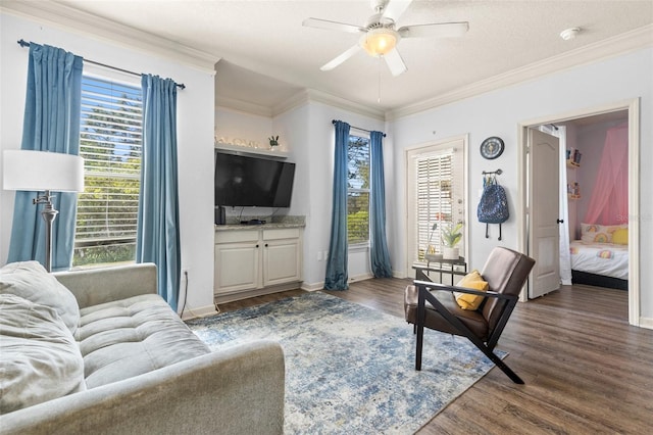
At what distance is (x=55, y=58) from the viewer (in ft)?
8.11

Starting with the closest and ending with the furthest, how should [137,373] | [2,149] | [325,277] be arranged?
[137,373]
[2,149]
[325,277]

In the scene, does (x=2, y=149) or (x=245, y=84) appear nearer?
(x=2, y=149)

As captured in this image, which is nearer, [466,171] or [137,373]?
[137,373]

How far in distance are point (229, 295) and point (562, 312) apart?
371 cm

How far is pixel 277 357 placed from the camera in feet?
3.20

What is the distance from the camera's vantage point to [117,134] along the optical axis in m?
2.86

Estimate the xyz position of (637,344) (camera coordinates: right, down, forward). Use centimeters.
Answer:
(248, 101, 250)

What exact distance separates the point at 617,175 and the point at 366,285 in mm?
4493

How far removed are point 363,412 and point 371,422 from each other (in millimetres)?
87

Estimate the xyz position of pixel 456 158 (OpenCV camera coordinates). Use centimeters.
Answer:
(182, -82, 439)

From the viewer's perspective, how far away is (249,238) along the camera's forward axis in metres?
3.89

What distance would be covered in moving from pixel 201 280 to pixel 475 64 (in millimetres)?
3834

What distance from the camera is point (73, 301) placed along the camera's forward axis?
67.9 inches

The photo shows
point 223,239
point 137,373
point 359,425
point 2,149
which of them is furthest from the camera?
point 223,239

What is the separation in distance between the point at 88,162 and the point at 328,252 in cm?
289

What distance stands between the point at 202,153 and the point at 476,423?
3170 millimetres

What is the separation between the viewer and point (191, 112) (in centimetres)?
320

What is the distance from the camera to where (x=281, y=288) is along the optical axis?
168 inches

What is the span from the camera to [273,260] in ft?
13.5

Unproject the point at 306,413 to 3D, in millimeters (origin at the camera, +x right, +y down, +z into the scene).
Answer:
(-107, 1052, 1686)

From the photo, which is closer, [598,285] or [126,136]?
[126,136]

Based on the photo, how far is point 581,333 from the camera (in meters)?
2.75
